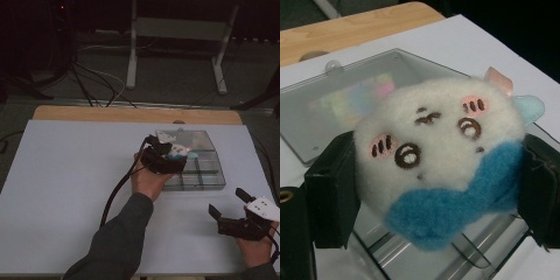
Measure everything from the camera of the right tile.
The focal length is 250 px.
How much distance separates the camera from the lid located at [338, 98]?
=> around 10.6 in
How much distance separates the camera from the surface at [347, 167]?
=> around 3.1 in
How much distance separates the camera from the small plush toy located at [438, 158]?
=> around 2.8 in
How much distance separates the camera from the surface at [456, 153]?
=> around 2.8 in
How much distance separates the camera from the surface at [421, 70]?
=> around 12.6 in
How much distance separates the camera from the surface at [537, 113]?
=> around 4.0 in
